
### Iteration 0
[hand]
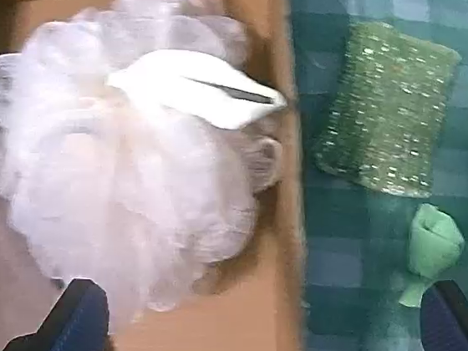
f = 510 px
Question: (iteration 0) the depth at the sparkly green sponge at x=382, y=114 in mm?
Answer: 310mm


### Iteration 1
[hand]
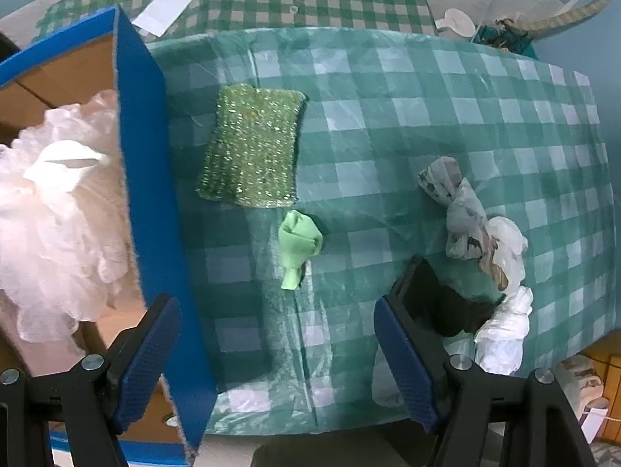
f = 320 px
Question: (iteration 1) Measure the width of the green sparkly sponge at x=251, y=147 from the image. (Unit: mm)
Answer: 74mm

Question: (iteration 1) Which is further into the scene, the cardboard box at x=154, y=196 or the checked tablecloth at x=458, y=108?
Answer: The checked tablecloth

